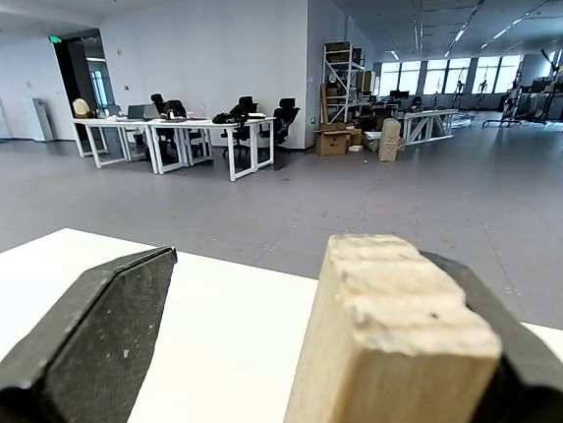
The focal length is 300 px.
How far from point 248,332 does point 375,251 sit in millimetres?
318

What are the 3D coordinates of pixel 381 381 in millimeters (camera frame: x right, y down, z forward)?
(16, 28, 47)

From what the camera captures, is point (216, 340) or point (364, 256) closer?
point (364, 256)

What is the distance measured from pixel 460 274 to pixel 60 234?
0.764 m

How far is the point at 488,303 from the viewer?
0.060m

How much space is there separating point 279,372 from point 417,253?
0.274 metres

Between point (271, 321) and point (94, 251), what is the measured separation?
1.306 ft

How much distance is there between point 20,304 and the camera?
41.8 cm

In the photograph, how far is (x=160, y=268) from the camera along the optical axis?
8.9 cm

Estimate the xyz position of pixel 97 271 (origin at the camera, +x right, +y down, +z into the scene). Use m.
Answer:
(-0.044, 0.014, 0.070)

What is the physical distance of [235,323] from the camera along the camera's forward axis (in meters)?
0.370

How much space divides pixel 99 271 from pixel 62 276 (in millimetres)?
528

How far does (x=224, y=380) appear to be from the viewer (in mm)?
288

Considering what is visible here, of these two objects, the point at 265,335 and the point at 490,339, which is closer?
the point at 490,339

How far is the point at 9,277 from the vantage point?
0.482m

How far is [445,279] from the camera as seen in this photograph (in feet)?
0.213

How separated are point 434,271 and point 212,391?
28.1 centimetres

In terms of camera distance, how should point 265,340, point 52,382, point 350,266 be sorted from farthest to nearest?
point 265,340 > point 350,266 > point 52,382

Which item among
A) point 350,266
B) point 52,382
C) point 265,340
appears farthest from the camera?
point 265,340

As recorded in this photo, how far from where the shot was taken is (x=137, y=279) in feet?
0.247

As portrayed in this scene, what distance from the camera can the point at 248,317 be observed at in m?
0.379

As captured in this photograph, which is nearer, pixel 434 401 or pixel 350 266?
pixel 434 401

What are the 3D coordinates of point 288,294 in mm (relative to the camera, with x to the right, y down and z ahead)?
(10, 119, 419)
